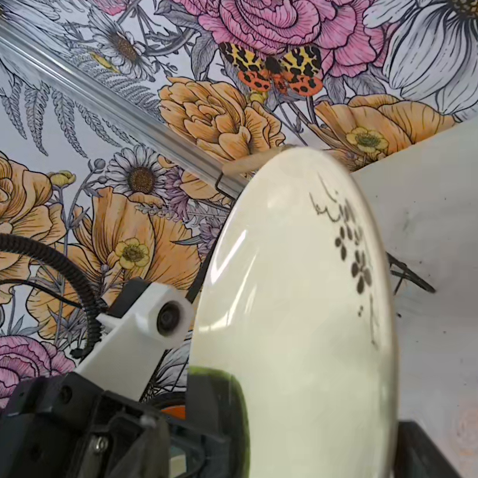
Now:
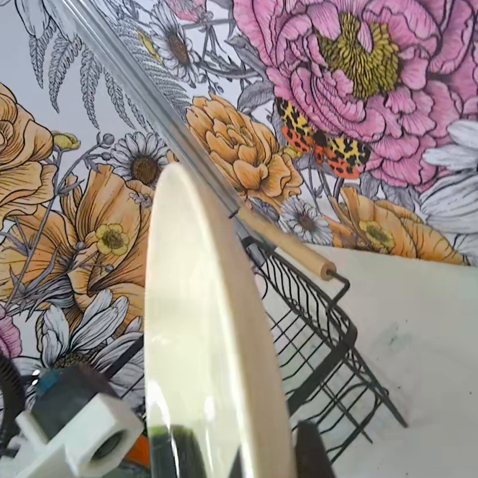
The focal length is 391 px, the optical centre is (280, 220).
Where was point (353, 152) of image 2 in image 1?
[305, 60]
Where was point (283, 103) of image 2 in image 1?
[227, 46]
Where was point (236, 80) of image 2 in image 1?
[181, 49]
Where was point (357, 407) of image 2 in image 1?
hidden
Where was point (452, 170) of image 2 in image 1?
[396, 22]
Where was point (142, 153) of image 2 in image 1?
[135, 166]
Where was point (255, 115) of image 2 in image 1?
[211, 76]
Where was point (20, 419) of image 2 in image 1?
moved
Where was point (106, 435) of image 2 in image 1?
moved
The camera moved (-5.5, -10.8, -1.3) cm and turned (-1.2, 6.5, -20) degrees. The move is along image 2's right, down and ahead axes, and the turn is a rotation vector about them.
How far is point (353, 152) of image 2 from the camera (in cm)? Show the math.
Match in image 1: (305, 60)
Lens distortion: small, but non-square pixels can throw off triangulation
Estimated depth ~ 52.9 cm
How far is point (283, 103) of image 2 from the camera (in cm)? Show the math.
Match in image 1: (227, 46)
Lens distortion: small, but non-square pixels can throw off triangulation
Estimated depth ~ 55.6 cm
